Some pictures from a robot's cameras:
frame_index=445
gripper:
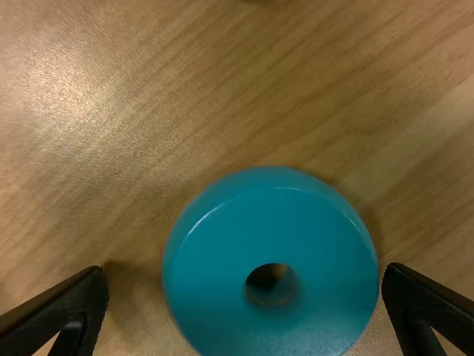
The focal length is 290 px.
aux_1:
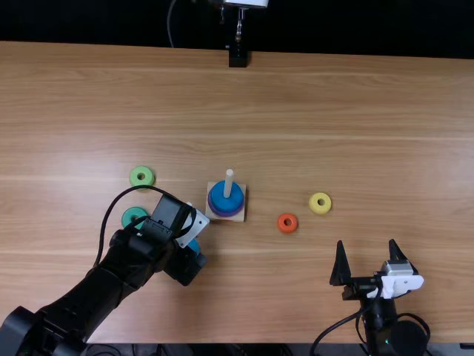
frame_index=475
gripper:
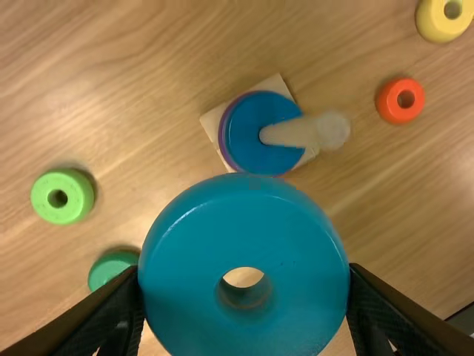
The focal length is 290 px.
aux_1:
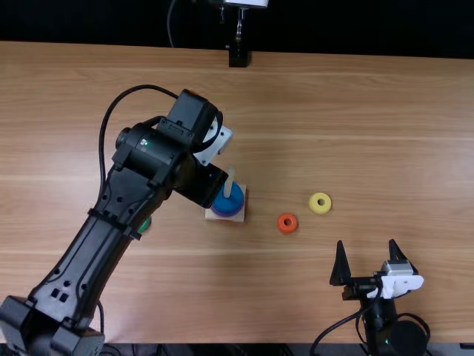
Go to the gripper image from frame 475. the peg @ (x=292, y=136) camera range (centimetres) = 14
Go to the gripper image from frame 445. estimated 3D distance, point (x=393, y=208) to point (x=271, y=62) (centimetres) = 6
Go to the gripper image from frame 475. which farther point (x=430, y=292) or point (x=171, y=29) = point (x=430, y=292)
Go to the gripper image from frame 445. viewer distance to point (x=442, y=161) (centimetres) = 9
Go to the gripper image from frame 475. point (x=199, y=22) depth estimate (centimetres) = 27
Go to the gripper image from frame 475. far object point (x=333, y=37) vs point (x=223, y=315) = point (x=333, y=37)
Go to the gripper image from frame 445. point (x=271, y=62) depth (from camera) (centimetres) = 9
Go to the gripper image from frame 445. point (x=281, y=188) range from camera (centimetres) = 7
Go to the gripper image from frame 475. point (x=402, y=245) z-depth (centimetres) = 31
